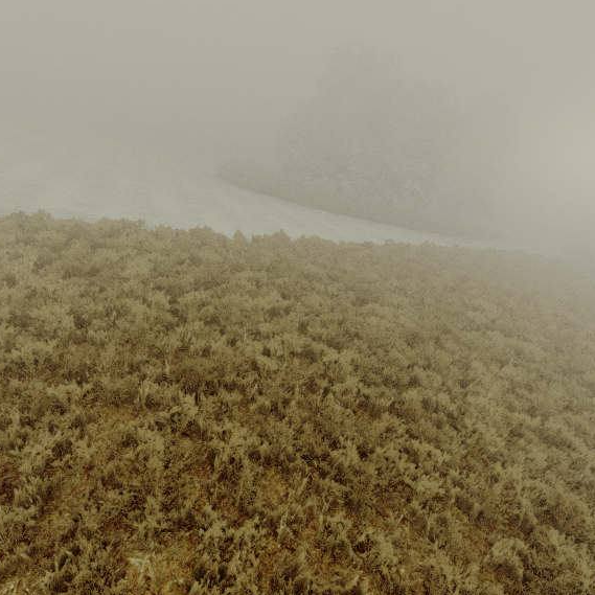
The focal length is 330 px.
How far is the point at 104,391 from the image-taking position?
16.5 feet

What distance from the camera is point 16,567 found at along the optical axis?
317 centimetres

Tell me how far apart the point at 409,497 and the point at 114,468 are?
3958mm

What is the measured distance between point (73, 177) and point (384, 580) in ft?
79.5

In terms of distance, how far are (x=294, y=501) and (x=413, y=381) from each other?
425 centimetres

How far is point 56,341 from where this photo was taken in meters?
5.80

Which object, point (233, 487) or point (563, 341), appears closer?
point (233, 487)

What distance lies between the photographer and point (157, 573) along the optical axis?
3184 millimetres

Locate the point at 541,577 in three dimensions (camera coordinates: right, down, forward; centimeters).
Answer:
(292, 335, 394)

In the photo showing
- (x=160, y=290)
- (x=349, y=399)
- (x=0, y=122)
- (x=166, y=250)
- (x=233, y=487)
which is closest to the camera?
(x=233, y=487)

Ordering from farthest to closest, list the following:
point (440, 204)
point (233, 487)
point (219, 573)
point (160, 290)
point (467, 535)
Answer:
1. point (440, 204)
2. point (160, 290)
3. point (467, 535)
4. point (233, 487)
5. point (219, 573)

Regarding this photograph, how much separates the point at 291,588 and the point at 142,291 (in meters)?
6.49

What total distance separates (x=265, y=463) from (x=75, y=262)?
641 cm

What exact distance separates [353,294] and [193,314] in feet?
17.3

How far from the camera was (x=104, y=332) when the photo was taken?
6.65 m

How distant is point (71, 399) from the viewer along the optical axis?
185 inches

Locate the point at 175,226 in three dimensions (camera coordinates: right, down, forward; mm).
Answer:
(-5680, -3316, 15724)

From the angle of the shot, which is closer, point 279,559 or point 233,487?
point 279,559

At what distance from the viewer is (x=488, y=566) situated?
13.6ft

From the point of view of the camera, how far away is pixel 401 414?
649 centimetres

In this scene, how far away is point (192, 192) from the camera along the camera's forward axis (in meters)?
24.7

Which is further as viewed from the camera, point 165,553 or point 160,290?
point 160,290

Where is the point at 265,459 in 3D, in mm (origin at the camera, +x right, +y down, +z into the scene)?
(-451, 2281, 4728)
